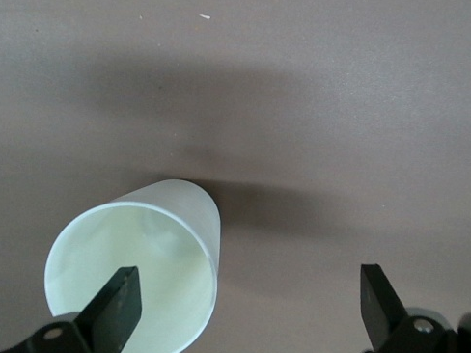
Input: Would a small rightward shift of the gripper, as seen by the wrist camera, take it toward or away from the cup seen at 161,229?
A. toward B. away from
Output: B
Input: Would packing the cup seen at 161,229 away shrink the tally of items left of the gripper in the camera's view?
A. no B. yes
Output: B
